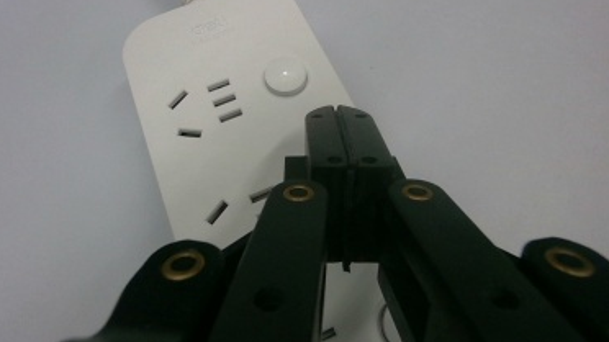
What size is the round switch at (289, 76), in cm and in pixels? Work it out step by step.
True span ≈ 1.5 cm
Edges: (264, 76), (306, 76)
Span in pixels = 306 - 264 = 42 px
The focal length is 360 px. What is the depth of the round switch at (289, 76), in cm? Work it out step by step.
Distance from the camera = focal length × true span / span in pixels = 360 × 1.5 / 42 = 12.9 cm
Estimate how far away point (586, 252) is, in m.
0.06
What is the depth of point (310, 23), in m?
0.17
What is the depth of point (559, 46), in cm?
16.4
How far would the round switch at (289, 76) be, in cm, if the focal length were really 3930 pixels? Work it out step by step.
Distance from the camera = focal length × true span / span in pixels = 3930 × 1.5 / 42 = 140.4 cm
